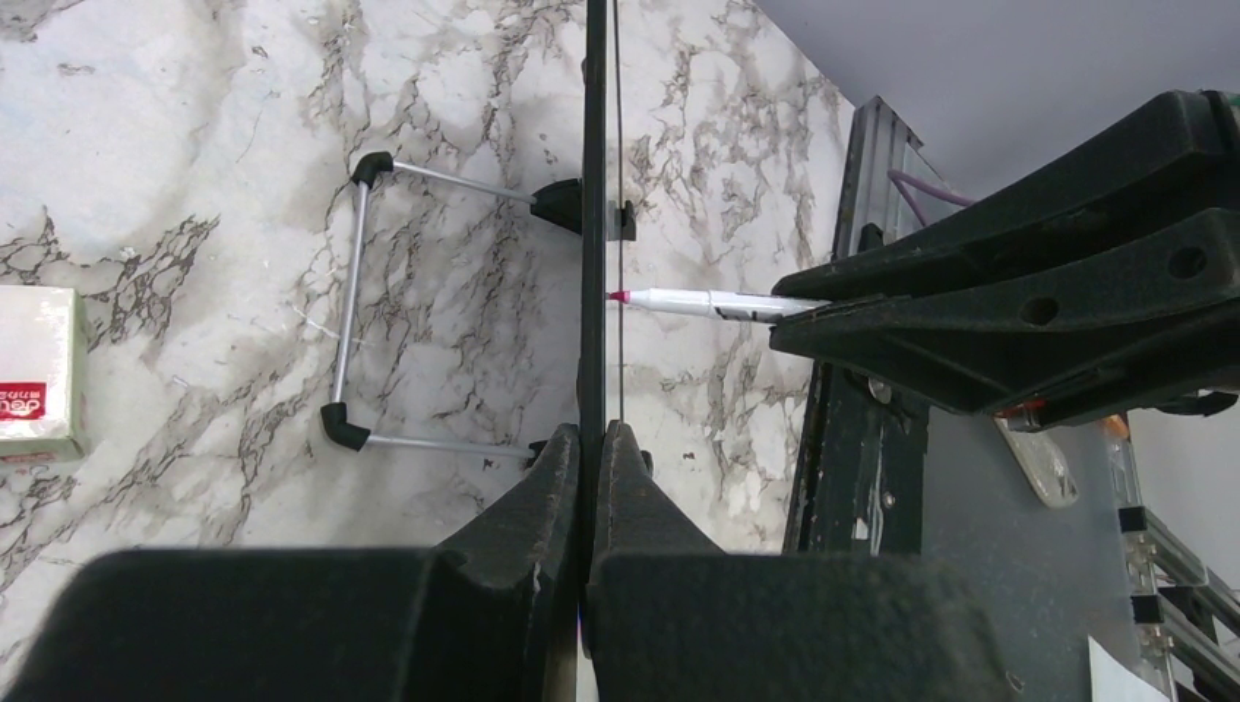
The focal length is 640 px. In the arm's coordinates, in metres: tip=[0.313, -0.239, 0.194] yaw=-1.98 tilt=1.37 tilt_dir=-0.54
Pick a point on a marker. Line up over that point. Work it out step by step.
Marker: at (704, 303)
Spot straight below the gripper: (391, 548)
Error right in the image ≈ 0.053 m
Error up in the image ≈ 0.064 m
Image right, in the arm's axes = (cos(yaw), sin(yaw)) = (cos(-1.98), sin(-1.98)) = (-0.398, -0.917)
Image up, in the arm's axes = (-sin(yaw), cos(yaw)) = (0.917, -0.398)
Move = error right × image right + error up × image up = 0.053 × (-0.398, -0.917) + 0.064 × (0.917, -0.398) = (0.038, -0.074) m
New position = tip + move = (0.313, -0.239) + (0.038, -0.074) = (0.351, -0.313) m
Distance to move = √(0.038² + (-0.074)²) = 0.083 m
Already lined up (within 0.02 m)? 0.083 ≥ 0.02, so no
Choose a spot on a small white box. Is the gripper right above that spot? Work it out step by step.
Small white box: at (40, 310)
Spot straight below the gripper: (391, 548)
Error right in the image ≈ -0.137 m
Error up in the image ≈ 0.060 m
Image right, in the arm's axes = (cos(yaw), sin(yaw)) = (cos(-1.98), sin(-1.98)) = (-0.398, -0.917)
Image up, in the arm's axes = (-sin(yaw), cos(yaw)) = (0.917, -0.398)
Move = error right × image right + error up × image up = -0.137 × (-0.398, -0.917) + 0.060 × (0.917, -0.398) = (0.110, 0.102) m
New position = tip + move = (0.313, -0.239) + (0.110, 0.102) = (0.423, -0.137) m
Distance to move = √(0.110² + 0.102²) = 0.150 m
Lined up (within 0.02 m)? 0.150 ≥ 0.02, so no
